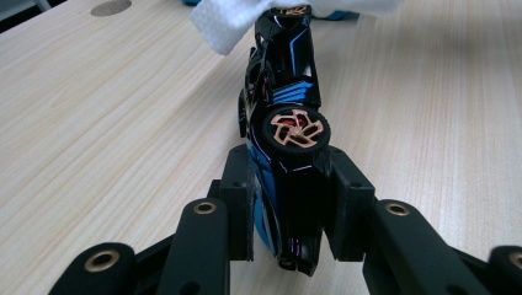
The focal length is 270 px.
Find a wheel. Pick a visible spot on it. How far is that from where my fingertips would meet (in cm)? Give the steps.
Where the fingertips would meet: pixel (283, 165), depth ≈ 11.4 cm
Wheel: pixel (294, 125), depth ≈ 7.6 cm
Forward = object depth − fingertip depth = 7.6 − 11.4 = -3.8 cm
Right of the fingertips ≈ 0.0 cm
Down from the fingertips ≈ -1.4 cm
Straight-line distance = √(forward² + right² + down²) = √((-3.8)² + 0.0² + (-1.4)²) = 4.0 cm
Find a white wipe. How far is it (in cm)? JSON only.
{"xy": [223, 19], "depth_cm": 14.6}
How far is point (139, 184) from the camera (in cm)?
15.7
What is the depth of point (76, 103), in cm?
21.2
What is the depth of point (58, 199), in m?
0.155
